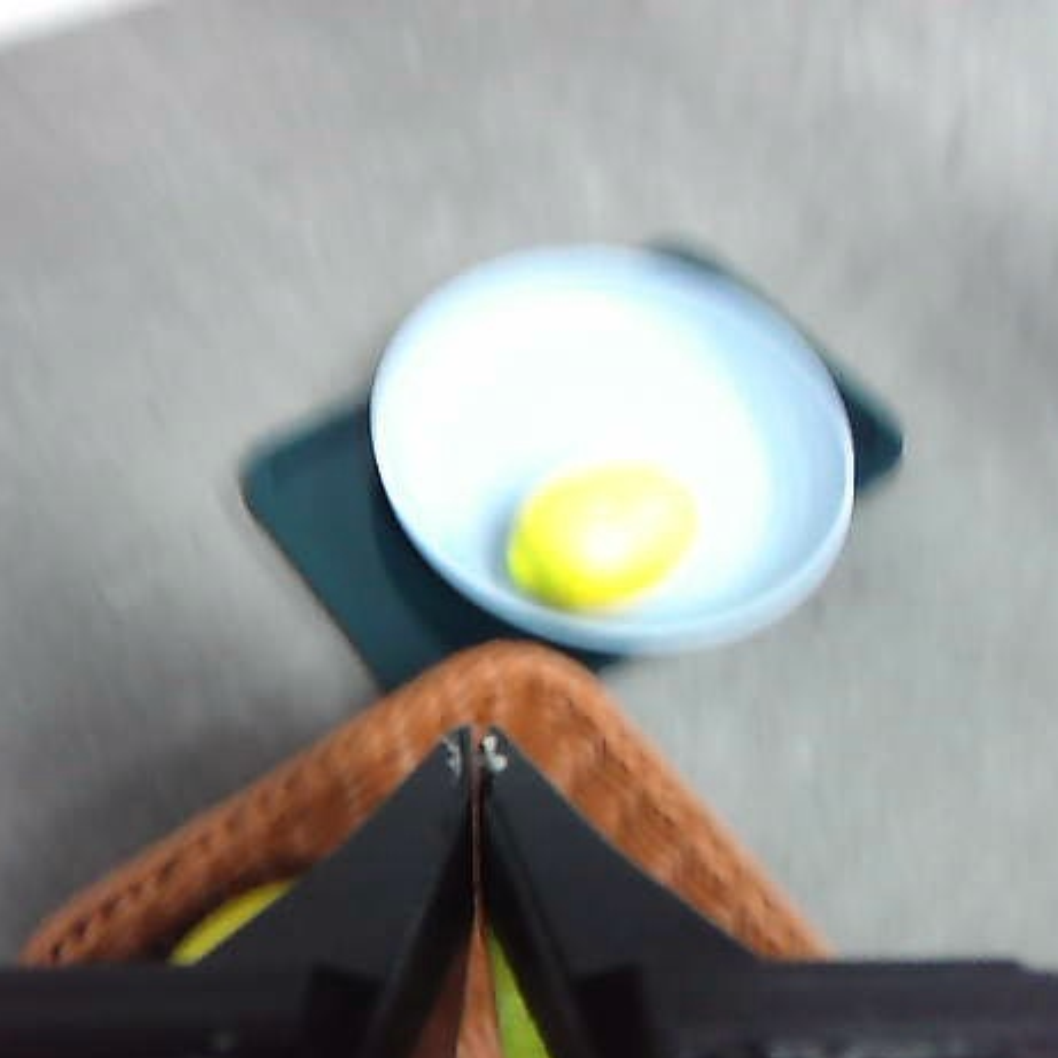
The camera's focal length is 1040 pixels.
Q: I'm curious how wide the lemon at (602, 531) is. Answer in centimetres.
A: 7 cm
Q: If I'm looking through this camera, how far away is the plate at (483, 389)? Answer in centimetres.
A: 48 cm
